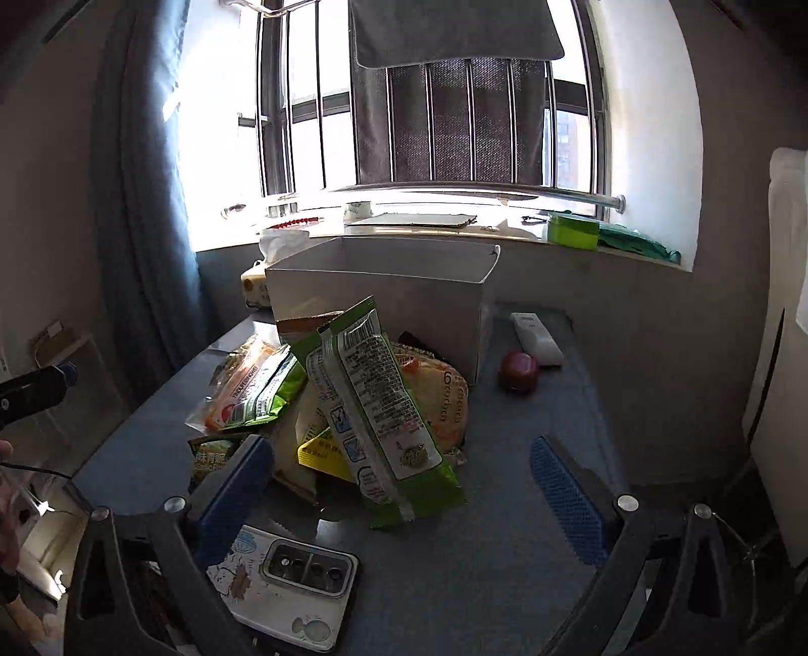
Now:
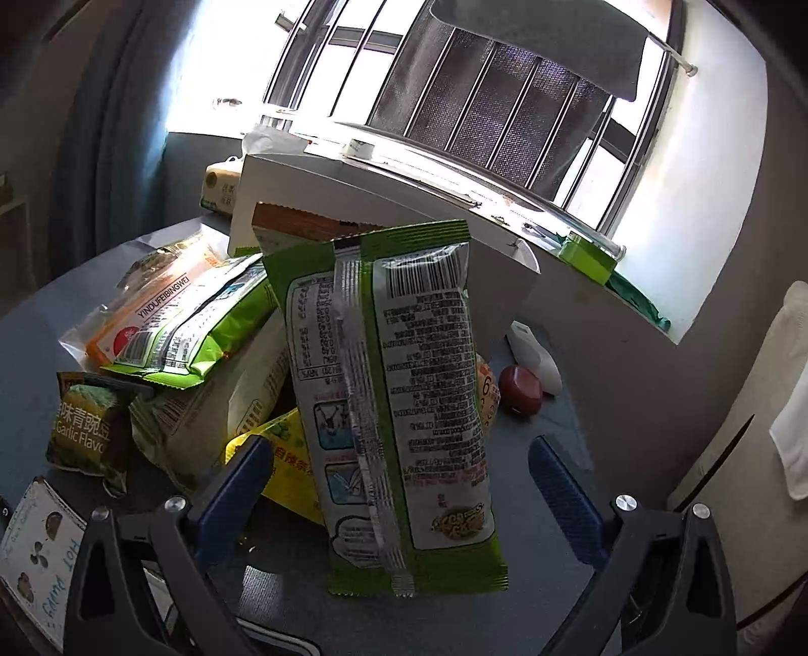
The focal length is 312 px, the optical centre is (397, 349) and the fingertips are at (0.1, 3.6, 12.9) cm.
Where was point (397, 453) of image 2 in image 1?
[371, 425]
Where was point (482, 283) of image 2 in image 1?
[441, 309]
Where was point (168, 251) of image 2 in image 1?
[237, 352]
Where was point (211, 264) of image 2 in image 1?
[268, 353]
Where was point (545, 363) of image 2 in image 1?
[542, 341]
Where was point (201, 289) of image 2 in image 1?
[266, 372]
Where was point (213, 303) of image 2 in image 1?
[275, 377]
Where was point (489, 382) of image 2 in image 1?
[450, 374]
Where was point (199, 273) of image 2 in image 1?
[262, 361]
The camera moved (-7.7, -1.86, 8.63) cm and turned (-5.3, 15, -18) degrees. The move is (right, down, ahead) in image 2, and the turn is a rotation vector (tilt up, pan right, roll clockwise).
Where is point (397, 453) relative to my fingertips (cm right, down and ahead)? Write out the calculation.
Match in image 1: (371, 425)
Lens distortion: small
Corrected for the turn = (371, 425) rotated by (5.3, -15, 18) degrees = (268, 374)
Parallax in x = 268 - 397 = -129 px
Pixels from centre = 268 - 397 = -129 px
Depth = (focal length · move right - pixels from centre · move ahead) / parallax = (312 · (-7.7) - (-129) · 8.63) / (-129) = (-2402.4 - (-1113.27)) / (-129) = -1289.13 / (-129) = 10.0 cm
Right of the camera ≈ 0.0 cm
Down from the camera ≈ 3.5 cm
From the fingertips = (right, down, depth) - fingertips = (0.0, 3.5, 10.0) - (0.1, 3.6, 12.9) = (-0.1, -0.1, -2.9) cm
Between the fingers? maybe
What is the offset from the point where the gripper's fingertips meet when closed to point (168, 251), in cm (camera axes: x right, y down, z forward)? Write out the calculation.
Match in image 1: (237, 352)
Lens distortion: too large to triangulate
Estimated depth ≈ 18.5 cm
Right of the camera ≈ -17.8 cm
Down from the camera ≈ -7.7 cm
From the fingertips = (right, down, depth) - fingertips = (-17.8, -7.7, 18.5) - (0.1, 3.6, 12.9) = (-17.9, -11.3, 5.6) cm
Between the fingers? no
